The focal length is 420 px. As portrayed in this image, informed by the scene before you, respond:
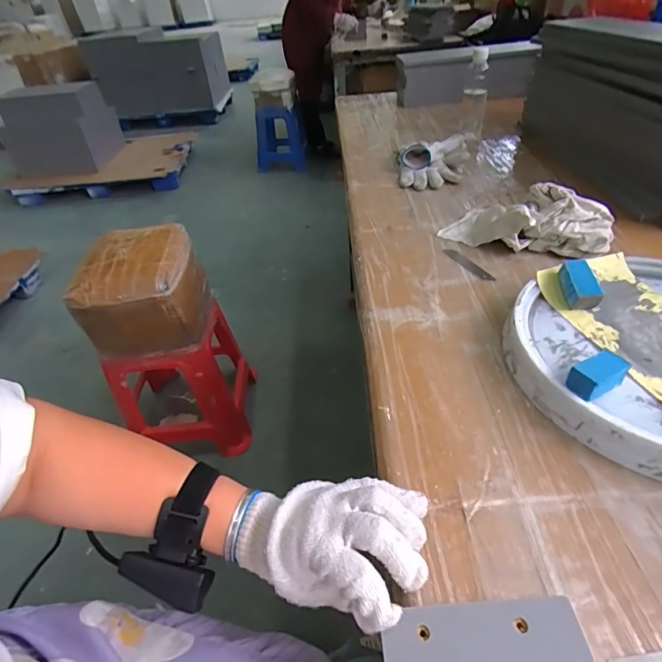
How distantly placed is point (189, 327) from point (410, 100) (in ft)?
3.21

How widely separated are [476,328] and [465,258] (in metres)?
0.17

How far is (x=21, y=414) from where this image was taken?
0.894ft

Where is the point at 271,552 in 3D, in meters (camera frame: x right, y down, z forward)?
(-0.042, 0.157, 0.295)

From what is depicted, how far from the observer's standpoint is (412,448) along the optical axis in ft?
1.29

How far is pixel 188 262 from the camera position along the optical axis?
43.22 inches

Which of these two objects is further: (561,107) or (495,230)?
(561,107)

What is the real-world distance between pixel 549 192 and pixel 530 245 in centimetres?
8.4

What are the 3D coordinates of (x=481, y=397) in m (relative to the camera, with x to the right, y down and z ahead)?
(0.157, 0.069, 0.433)

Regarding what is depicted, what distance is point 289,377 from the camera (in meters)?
1.67

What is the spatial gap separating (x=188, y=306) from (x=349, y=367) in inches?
31.38

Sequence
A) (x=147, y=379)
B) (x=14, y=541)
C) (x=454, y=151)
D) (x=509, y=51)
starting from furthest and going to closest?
(x=147, y=379) → (x=509, y=51) → (x=454, y=151) → (x=14, y=541)

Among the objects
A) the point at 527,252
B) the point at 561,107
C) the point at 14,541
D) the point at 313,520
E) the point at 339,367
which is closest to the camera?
the point at 313,520

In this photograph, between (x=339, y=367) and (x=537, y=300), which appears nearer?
(x=537, y=300)

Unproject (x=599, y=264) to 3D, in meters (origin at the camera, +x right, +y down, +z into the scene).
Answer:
(0.342, -0.084, 0.530)

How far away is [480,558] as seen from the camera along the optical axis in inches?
12.53

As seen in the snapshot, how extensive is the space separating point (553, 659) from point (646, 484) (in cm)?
17.2

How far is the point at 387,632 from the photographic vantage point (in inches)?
10.83

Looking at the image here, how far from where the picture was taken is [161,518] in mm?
315

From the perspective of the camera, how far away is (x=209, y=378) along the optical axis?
1.18m

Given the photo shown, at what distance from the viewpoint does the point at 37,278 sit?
2.17 metres

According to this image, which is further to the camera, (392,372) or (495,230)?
(495,230)

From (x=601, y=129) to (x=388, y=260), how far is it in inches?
33.61
